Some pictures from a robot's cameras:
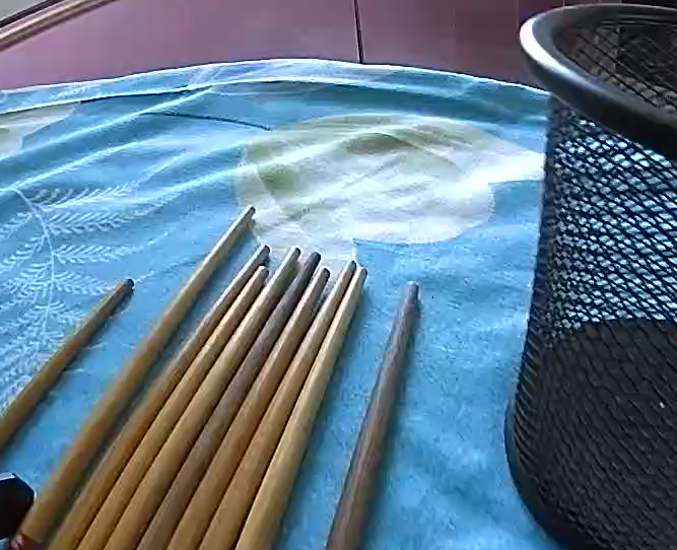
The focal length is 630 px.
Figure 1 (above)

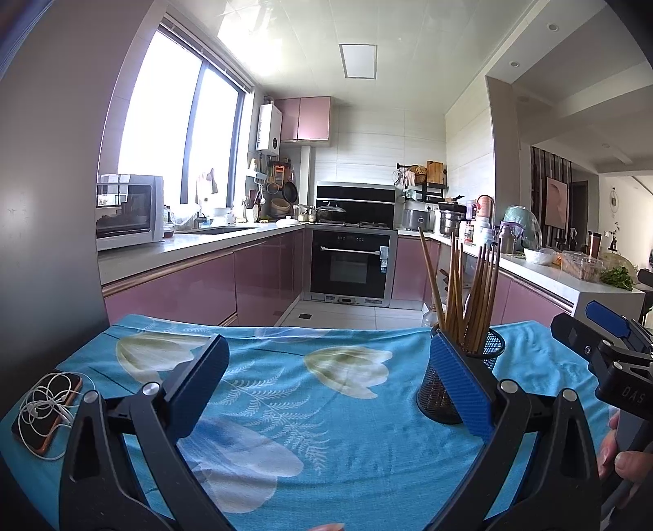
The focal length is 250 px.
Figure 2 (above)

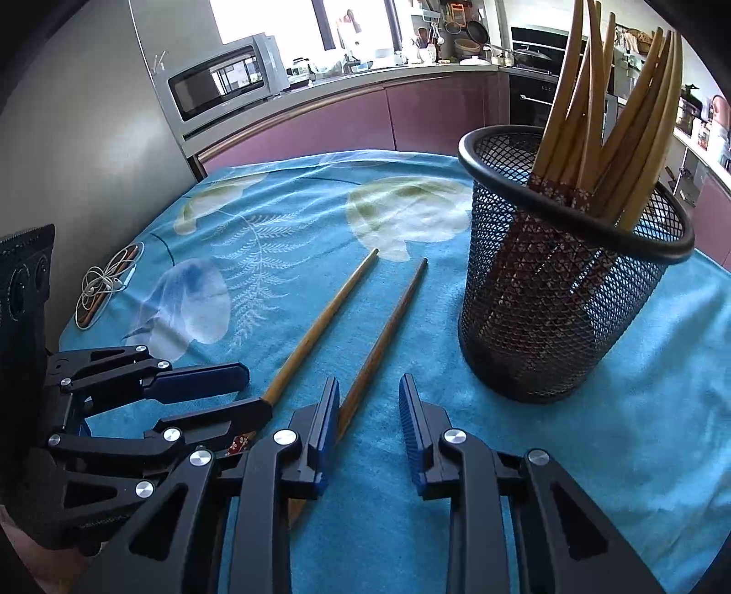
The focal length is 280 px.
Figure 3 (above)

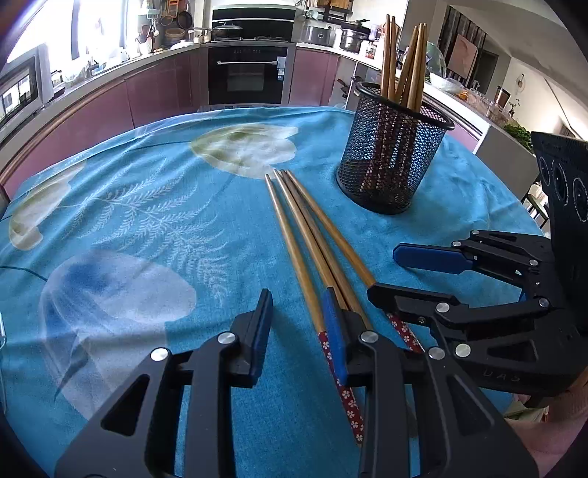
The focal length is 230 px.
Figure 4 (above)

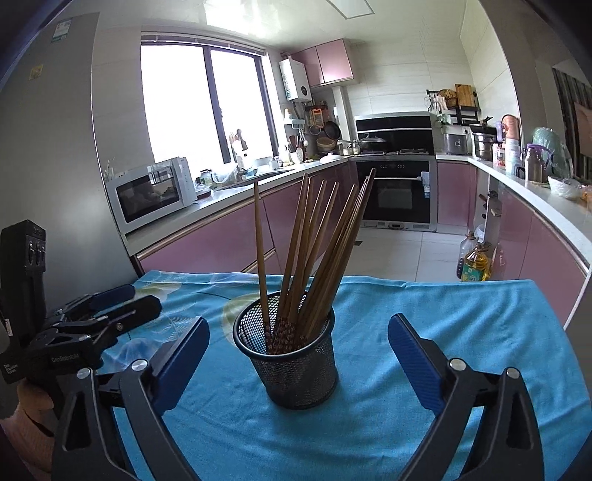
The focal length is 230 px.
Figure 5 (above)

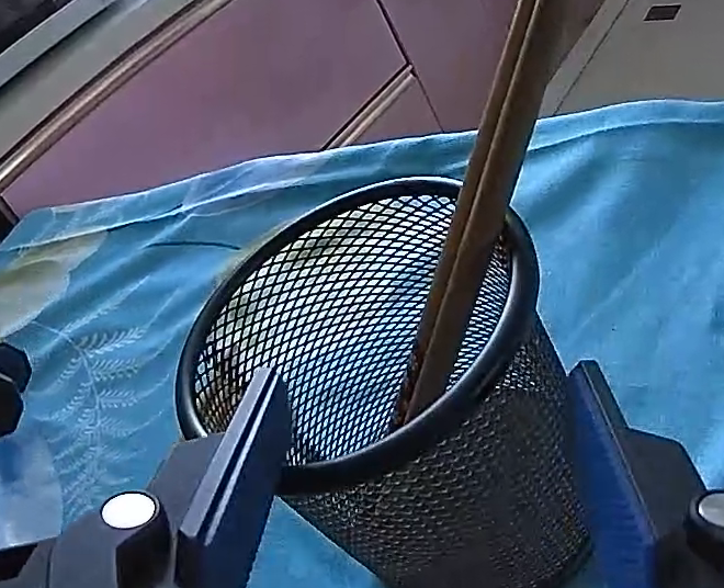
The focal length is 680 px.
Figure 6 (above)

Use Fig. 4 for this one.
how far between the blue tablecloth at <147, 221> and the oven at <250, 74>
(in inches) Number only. 88.8
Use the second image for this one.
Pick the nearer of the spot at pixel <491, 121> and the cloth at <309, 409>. cloth at <309, 409>
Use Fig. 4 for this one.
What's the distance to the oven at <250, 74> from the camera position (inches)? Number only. 68.6
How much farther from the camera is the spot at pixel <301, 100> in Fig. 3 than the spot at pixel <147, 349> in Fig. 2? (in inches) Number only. 12.0
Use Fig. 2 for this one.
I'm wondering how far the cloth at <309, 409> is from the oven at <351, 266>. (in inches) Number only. 88.4
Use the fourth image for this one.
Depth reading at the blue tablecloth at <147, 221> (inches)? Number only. 6.0
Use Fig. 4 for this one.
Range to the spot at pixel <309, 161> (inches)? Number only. 9.1
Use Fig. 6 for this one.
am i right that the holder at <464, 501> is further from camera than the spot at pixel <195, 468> Yes
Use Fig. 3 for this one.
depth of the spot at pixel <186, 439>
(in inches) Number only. 3.5
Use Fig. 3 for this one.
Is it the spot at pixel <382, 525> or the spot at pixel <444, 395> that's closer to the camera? spot at pixel <382, 525>
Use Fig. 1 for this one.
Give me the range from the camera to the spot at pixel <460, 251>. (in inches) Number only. 8.2
